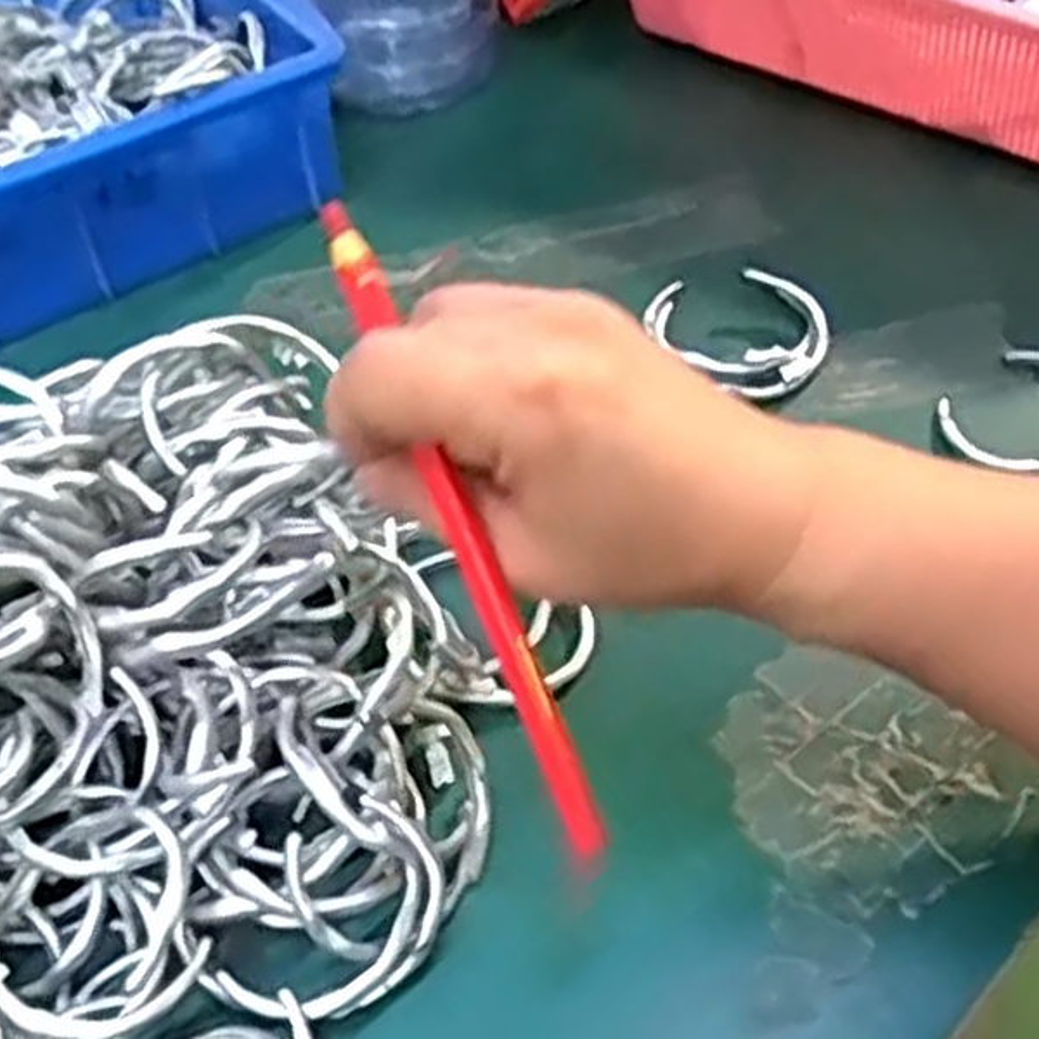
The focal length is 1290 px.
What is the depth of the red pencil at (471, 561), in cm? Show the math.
Opposite edges: (330, 201), (599, 856)
True size across the view ≈ 17.0 cm
Size in the image = √((599 - 330)² + (856 - 201)²) = 708 px
Depth = focal length · true size / size in the image = 1290 · 17.0 / 708 = 31.0 cm
